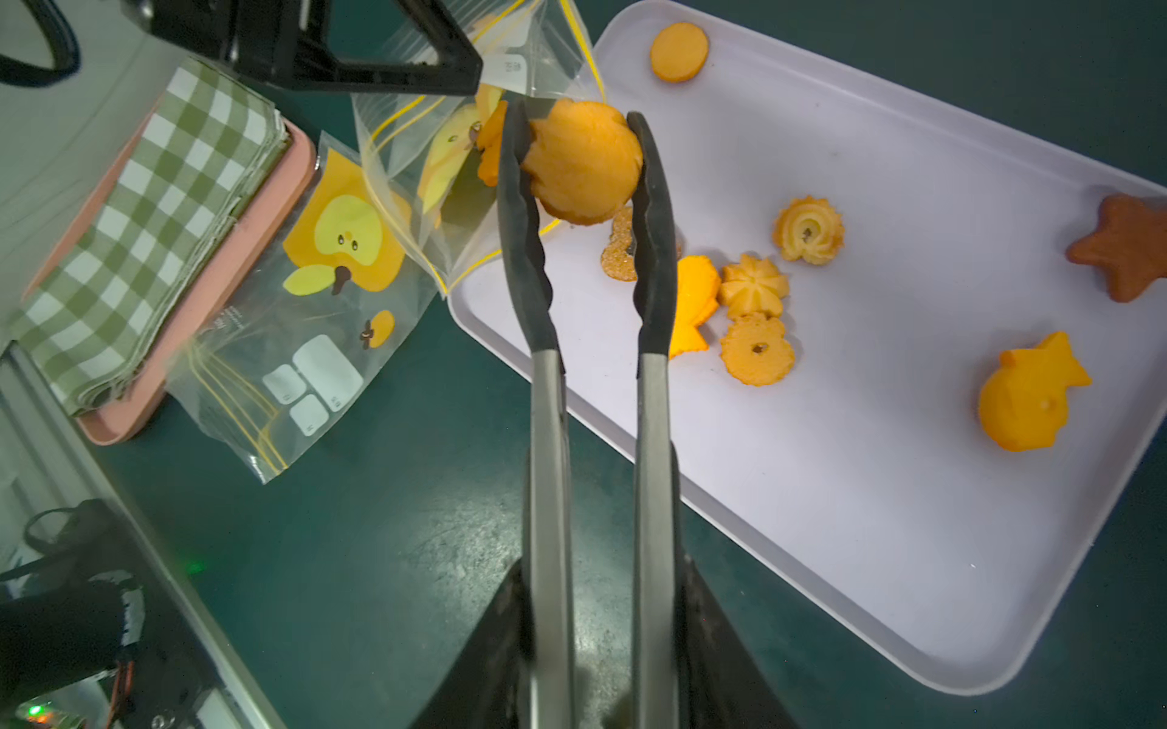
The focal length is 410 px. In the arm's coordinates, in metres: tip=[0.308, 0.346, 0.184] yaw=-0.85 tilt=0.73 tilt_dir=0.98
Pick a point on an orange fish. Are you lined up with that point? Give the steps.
Orange fish: pixel (1025, 400)
Where the gripper would land if it went straight down: (600, 588)
Gap right in the picture ≈ 0.186 m
Gap up in the picture ≈ 0.057 m
Picture right, in the arm's axes = (cos(yaw), sin(yaw)) = (cos(-0.85), sin(-0.85)) = (0.660, -0.751)
Picture up, in the arm's axes = (-sin(yaw), cos(yaw)) = (0.751, 0.660)
Move = gap right · picture right + gap up · picture up = 0.186 · (0.660, -0.751) + 0.057 · (0.751, 0.660) = (0.166, -0.102) m
Goal = tip + move = (0.308, 0.346) + (0.166, -0.102) = (0.474, 0.244) m
Distance to move = √(0.166² + (-0.102)²) = 0.195 m
Lined up (within 0.02 m)? 0.195 ≥ 0.02, so no
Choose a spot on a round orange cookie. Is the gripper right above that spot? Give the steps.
Round orange cookie: pixel (585, 161)
Where the gripper would land if it went straight down: (600, 588)
Gap right in the picture ≈ -0.004 m
Gap up in the picture ≈ 0.103 m
Picture right, in the arm's axes = (cos(yaw), sin(yaw)) = (cos(-0.85), sin(-0.85)) = (0.660, -0.751)
Picture up, in the arm's axes = (-sin(yaw), cos(yaw)) = (0.751, 0.660)
Move = gap right · picture right + gap up · picture up = -0.004 · (0.660, -0.751) + 0.103 · (0.751, 0.660) = (0.075, 0.071) m
Goal = tip + move = (0.308, 0.346) + (0.075, 0.071) = (0.383, 0.417) m
Distance to move = √(0.075² + 0.071²) = 0.103 m
Lined up (within 0.02 m)? 0.103 ≥ 0.02, so no
